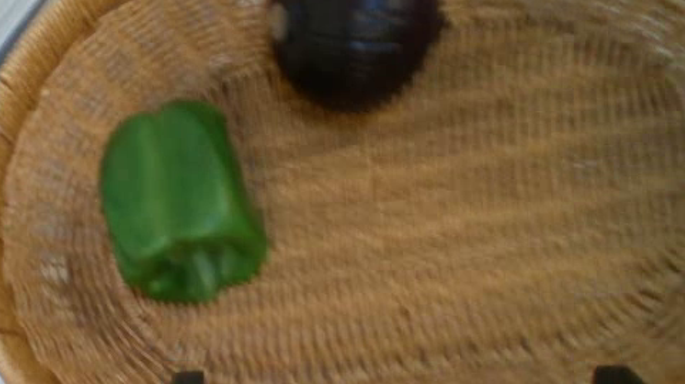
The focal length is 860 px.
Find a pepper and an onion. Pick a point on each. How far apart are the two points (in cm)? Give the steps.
Pepper: pixel (182, 204), depth ~ 35.4 cm
Onion: pixel (353, 9), depth ~ 35.0 cm
Difference across the image ~ 10.5 cm
Depth difference = 35.4 - 35.0 = 0.4 cm
Total distance = sqrt(difference across the image**2 + depth difference**2) = sqrt(10.5**2 + 0.4**2) = 10.5 cm
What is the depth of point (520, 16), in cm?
40.1
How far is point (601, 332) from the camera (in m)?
0.357
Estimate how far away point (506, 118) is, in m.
0.392
